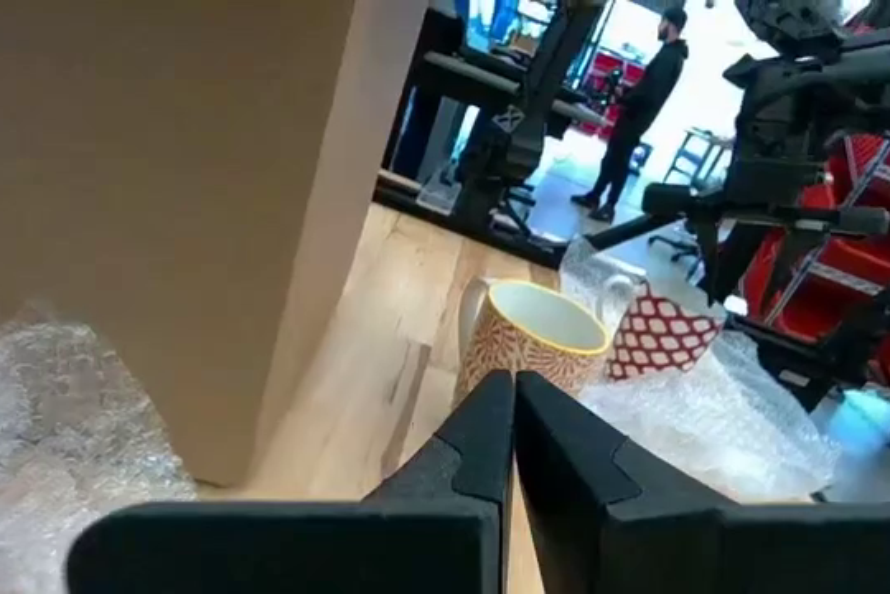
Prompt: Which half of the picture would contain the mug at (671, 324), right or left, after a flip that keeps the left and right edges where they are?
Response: right

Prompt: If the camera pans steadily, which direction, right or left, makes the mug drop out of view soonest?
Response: left

